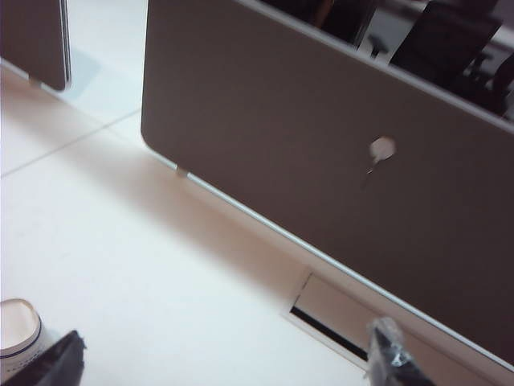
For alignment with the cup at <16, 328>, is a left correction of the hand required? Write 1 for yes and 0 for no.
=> 1
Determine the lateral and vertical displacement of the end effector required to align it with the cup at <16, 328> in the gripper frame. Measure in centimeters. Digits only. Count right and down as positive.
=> (-23.3, 21.7)
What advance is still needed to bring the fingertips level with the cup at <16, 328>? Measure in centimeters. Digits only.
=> 16.6
